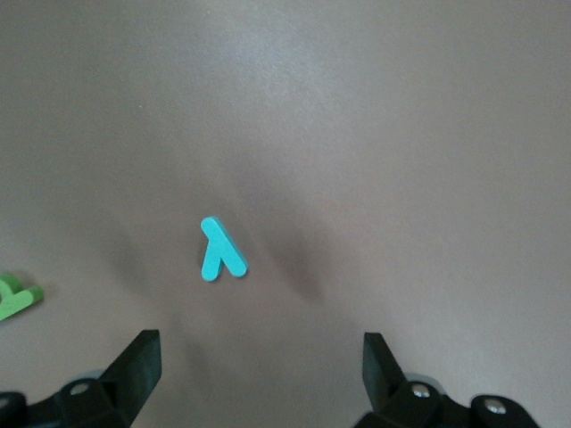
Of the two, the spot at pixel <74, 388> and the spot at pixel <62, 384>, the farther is the spot at pixel <62, 384>.
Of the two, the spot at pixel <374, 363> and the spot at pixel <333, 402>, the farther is the spot at pixel <333, 402>.
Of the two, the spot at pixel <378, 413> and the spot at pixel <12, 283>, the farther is the spot at pixel <12, 283>.
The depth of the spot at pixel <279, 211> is 18.4 cm.
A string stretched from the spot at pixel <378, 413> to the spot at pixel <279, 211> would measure 11.2 cm.
